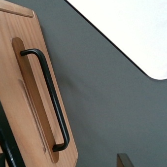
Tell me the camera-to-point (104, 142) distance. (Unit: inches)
17.3 in.

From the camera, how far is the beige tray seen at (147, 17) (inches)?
That's 14.2 in.

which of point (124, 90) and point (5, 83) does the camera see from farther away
Point (124, 90) lies farther out.

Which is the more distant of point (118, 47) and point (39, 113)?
Farther: point (118, 47)

